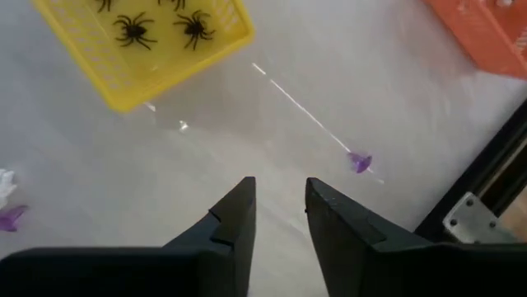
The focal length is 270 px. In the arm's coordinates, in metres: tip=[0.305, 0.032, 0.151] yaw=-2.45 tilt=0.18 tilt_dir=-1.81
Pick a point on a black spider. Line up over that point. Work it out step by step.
Black spider: pixel (134, 32)
Where the gripper would land: (249, 126)
Gap right in the picture ≈ -0.095 m
Gap up in the picture ≈ 0.081 m
Picture right, in the arm's axes = (cos(yaw), sin(yaw)) = (cos(-2.45), sin(-2.45)) = (-0.770, -0.638)
Picture up, in the arm's axes = (-sin(yaw), cos(yaw)) = (0.638, -0.770)
Move = gap right × picture right + gap up × picture up = -0.095 × (-0.770, -0.638) + 0.081 × (0.638, -0.770) = (0.125, -0.002) m
New position = tip + move = (0.305, 0.032) + (0.125, -0.002) = (0.430, 0.030) m
Length of the move = √(0.125² + (-0.002)²) = 0.125 m
Lined up already (within 0.02 m)? 0.125 ≥ 0.02, so no
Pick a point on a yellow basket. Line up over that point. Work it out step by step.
Yellow basket: pixel (132, 73)
Where the gripper would land: (249, 126)
Gap right in the picture ≈ -0.098 m
Gap up in the picture ≈ 0.049 m
Picture right, in the arm's axes = (cos(yaw), sin(yaw)) = (cos(-2.45), sin(-2.45)) = (-0.770, -0.638)
Picture up, in the arm's axes = (-sin(yaw), cos(yaw)) = (0.638, -0.770)
Move = gap right × picture right + gap up × picture up = -0.098 × (-0.770, -0.638) + 0.049 × (0.638, -0.770) = (0.107, 0.025) m
New position = tip + move = (0.305, 0.032) + (0.107, 0.025) = (0.412, 0.057) m
Length of the move = √(0.107² + 0.025²) = 0.110 m
Lined up already (within 0.02 m)? 0.110 ≥ 0.02, so no
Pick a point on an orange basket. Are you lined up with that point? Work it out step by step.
Orange basket: pixel (487, 25)
Where the gripper would land: (249, 126)
Gap right in the picture ≈ 0.209 m
Gap up in the picture ≈ 0.091 m
Picture right, in the arm's axes = (cos(yaw), sin(yaw)) = (cos(-2.45), sin(-2.45)) = (-0.770, -0.638)
Picture up, in the arm's axes = (-sin(yaw), cos(yaw)) = (0.638, -0.770)
Move = gap right × picture right + gap up × picture up = 0.209 × (-0.770, -0.638) + 0.091 × (0.638, -0.770) = (-0.103, -0.203) m
New position = tip + move = (0.305, 0.032) + (-0.103, -0.203) = (0.202, -0.171) m
Length of the move = √((-0.103)² + (-0.203)²) = 0.228 m
Lined up (within 0.02 m)? 0.228 ≥ 0.02, so no
